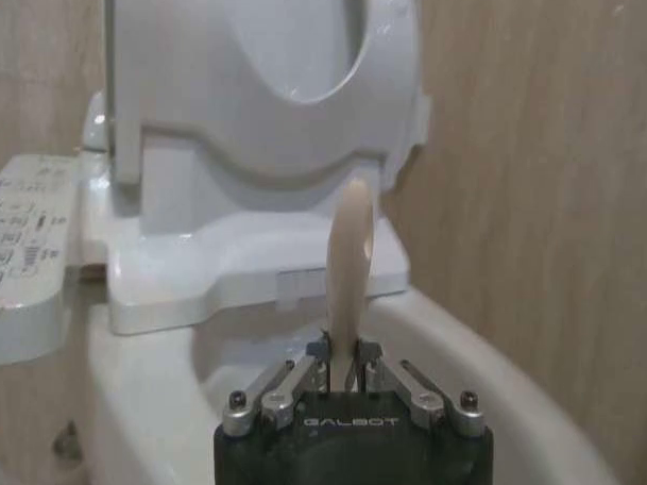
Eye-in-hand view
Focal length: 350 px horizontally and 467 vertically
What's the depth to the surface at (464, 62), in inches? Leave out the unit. 30.2
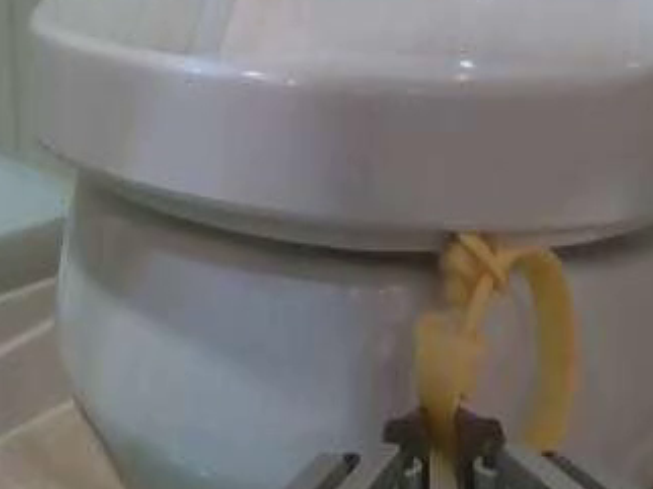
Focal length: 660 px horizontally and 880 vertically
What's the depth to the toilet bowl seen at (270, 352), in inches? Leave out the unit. 9.4
